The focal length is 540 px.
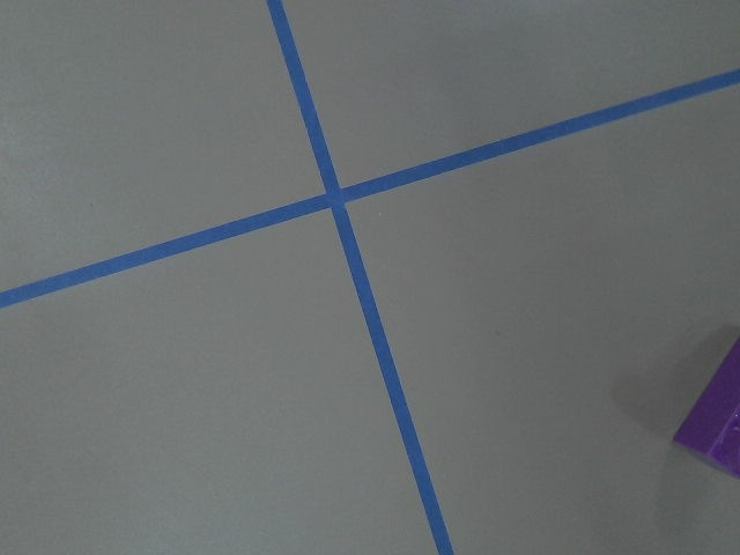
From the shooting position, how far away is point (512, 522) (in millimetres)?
366

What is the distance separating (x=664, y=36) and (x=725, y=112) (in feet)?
0.226

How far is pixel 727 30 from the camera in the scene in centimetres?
37.8

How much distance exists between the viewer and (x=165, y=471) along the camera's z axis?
1.183 ft

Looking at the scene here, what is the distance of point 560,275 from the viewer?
0.371 meters

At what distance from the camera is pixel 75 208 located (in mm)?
363

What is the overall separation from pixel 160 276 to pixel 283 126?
0.434ft

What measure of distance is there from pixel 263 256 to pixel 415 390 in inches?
5.45

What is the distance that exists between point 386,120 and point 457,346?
6.39 inches

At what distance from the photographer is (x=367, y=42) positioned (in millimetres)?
371

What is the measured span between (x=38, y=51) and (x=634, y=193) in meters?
0.421

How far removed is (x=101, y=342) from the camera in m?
0.361

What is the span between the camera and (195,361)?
14.29 inches

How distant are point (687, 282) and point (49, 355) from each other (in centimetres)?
43.9

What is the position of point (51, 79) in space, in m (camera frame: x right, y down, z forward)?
(-0.217, -0.137, 0.365)

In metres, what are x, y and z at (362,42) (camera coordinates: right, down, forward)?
(-0.006, -0.165, 0.371)

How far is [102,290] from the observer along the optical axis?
1.189 ft

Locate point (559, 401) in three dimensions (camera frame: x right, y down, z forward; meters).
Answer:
(0.129, 0.083, 0.369)
